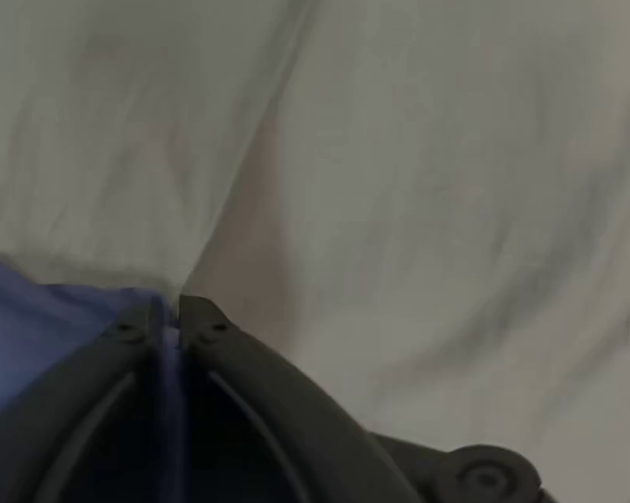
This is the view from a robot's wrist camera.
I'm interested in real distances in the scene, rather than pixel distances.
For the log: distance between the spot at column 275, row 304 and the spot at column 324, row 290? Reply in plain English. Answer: My estimate is 1.3 cm.
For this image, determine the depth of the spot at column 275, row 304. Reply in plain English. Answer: Roughly 11.5 cm from the viewpoint.
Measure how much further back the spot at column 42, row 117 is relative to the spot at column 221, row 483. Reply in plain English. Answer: Around 2.0 cm deeper.
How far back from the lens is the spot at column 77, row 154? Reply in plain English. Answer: The depth is 10.9 cm.
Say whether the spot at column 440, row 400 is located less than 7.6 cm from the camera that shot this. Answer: No.
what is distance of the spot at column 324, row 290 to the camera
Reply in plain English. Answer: Roughly 11.8 cm from the viewpoint.
